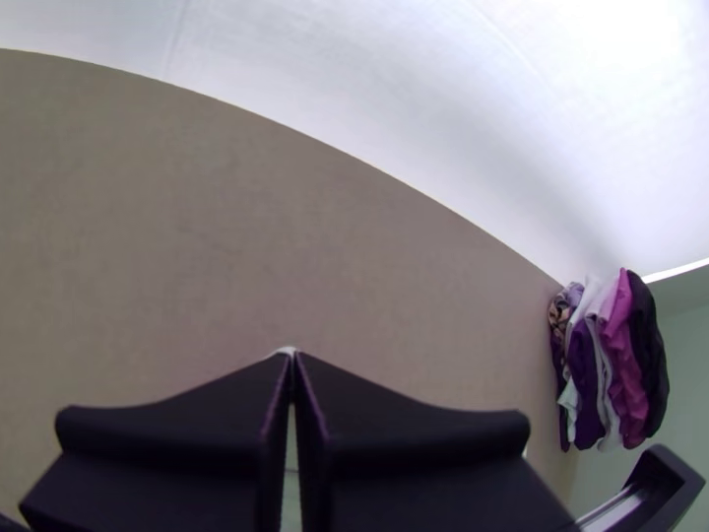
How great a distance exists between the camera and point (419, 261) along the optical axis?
14.81 inches

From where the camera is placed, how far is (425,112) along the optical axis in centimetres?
38.4

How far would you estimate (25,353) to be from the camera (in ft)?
0.457

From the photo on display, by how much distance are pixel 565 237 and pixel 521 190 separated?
0.706 ft

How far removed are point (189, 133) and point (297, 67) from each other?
0.152 meters

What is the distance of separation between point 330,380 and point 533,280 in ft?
1.924

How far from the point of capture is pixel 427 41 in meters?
0.288

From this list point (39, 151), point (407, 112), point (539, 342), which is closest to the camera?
point (39, 151)

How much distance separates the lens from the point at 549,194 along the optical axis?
19.99 inches

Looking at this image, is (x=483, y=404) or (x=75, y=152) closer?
(x=75, y=152)

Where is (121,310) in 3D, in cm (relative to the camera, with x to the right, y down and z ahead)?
(-15.7, 3.1, 19.1)

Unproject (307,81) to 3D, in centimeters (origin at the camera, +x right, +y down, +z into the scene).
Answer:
(-4.5, -21.0, 34.3)

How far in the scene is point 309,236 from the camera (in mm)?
297

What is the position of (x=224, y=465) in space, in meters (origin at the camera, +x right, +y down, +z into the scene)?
(-0.016, 0.026, 0.036)

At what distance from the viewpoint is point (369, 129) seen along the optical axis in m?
0.412

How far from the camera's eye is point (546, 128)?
1.240ft

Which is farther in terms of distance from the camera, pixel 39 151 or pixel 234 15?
pixel 234 15

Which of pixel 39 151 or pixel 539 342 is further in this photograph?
pixel 539 342

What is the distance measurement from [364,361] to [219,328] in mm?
135

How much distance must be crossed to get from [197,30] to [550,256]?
2.464ft

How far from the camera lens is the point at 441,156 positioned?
0.454 m

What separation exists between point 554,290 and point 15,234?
0.816 meters

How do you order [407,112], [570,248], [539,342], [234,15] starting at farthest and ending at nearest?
[570,248] > [539,342] > [407,112] > [234,15]
